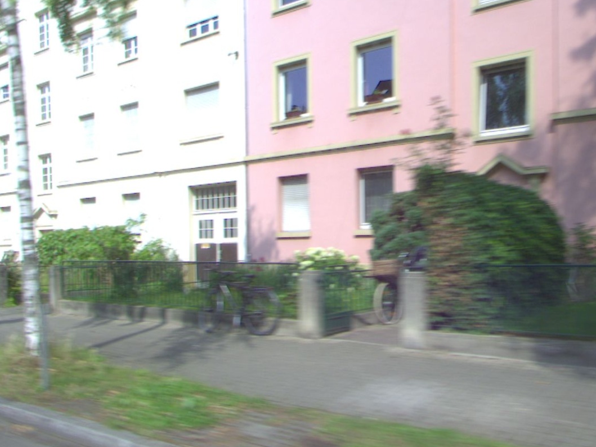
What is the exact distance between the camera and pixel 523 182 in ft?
40.1

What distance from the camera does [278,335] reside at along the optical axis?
8.76 meters

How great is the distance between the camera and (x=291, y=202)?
55.2ft

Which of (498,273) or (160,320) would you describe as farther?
(160,320)

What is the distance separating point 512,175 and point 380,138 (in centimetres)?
373

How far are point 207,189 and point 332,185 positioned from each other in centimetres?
568

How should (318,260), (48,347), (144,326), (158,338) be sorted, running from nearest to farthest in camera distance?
(48,347) → (158,338) → (144,326) → (318,260)

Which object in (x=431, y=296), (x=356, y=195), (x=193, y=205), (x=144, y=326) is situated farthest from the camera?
(x=193, y=205)

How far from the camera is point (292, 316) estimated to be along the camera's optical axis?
953 cm

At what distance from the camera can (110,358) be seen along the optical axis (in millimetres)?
7878

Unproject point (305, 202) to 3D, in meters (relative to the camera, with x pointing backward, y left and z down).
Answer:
(-16.52, -0.26, -0.58)

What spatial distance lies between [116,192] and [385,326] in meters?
15.6

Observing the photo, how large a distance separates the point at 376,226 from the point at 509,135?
3.74 metres

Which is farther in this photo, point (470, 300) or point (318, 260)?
point (318, 260)

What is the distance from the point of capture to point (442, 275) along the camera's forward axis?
23.2 ft

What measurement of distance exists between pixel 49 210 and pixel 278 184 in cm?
1302

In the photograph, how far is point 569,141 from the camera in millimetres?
11497

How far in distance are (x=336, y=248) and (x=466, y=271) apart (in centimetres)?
861

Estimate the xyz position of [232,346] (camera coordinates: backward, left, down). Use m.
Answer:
(-8.30, 0.96, 1.77)

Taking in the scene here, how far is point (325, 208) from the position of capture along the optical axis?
51.7 feet

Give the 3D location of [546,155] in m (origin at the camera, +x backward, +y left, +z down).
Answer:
(-11.90, -5.55, -1.47)

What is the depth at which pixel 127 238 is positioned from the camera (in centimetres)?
1922
